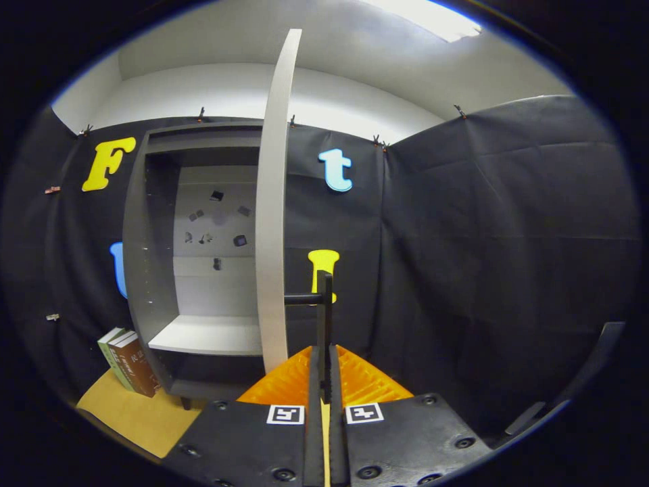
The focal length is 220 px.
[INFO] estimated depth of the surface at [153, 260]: 471 millimetres.
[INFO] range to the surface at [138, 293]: 375 millimetres.
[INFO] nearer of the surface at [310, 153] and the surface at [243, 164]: The surface at [243, 164].
